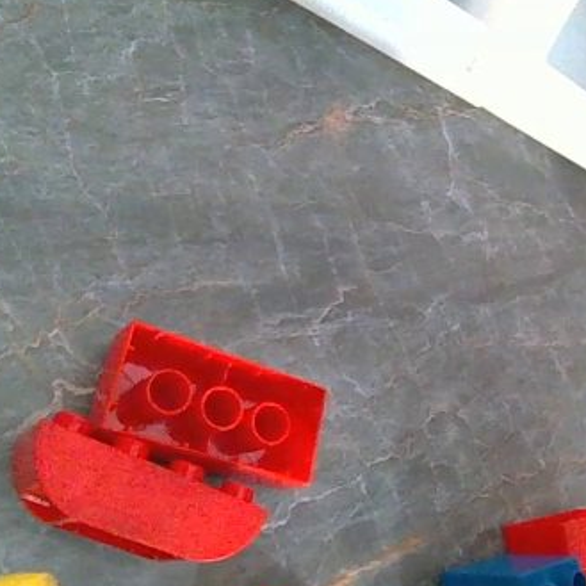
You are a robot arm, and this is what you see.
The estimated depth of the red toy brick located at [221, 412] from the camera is 20.7 centimeters.
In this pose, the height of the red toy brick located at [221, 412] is 2.4 centimeters.
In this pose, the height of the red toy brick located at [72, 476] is 3.2 centimeters.
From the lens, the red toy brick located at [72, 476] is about 16.5 centimeters away.
